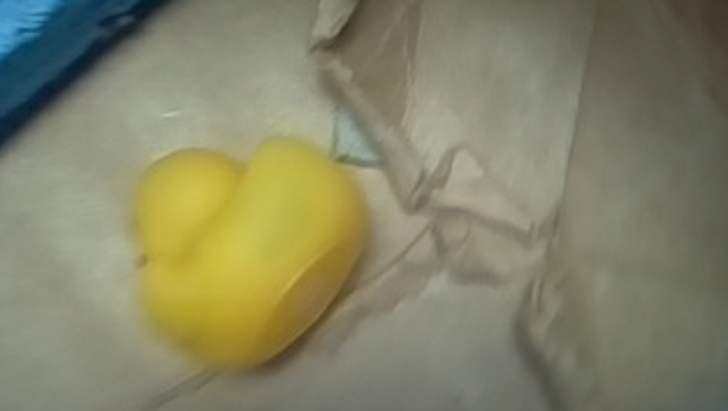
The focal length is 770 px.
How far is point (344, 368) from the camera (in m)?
0.12
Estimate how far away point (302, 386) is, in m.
0.11
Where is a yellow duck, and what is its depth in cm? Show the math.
Position in the image: (251, 249)
Edges: (143, 265), (362, 242)
Apparent span = √((362 − 143)² + (265 − 242)²) = 220 px
True span ≈ 2.8 cm
Depth = focal length × true span ÷ apparent span = 770 × 2.8 ÷ 220 = 9.8 cm
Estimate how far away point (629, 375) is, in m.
0.12
